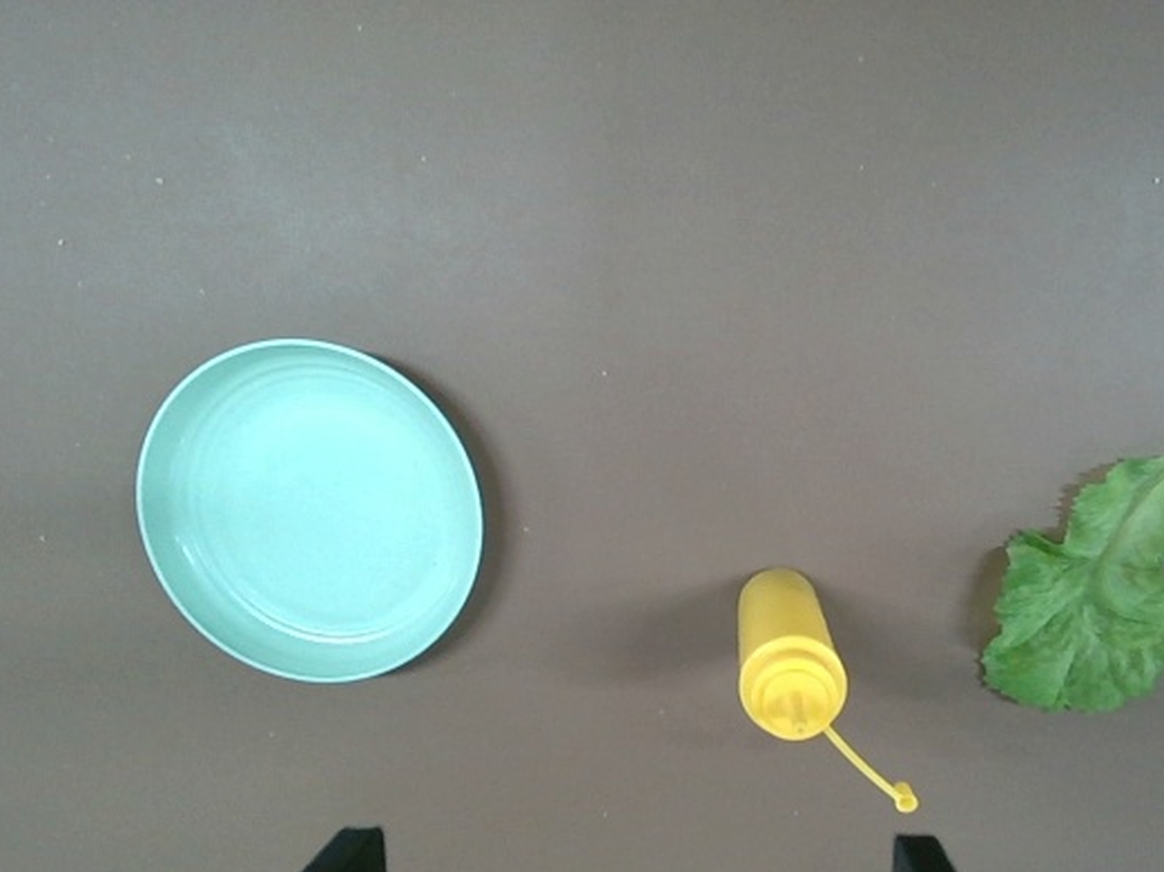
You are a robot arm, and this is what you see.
the mint-green plate @ column 313, row 525 distance from viewpoint: 51 cm
nearer of the leaf @ column 1091, row 612 and the yellow squeeze bottle @ column 794, row 679: the yellow squeeze bottle
the mint-green plate @ column 313, row 525 physical width: 20 cm
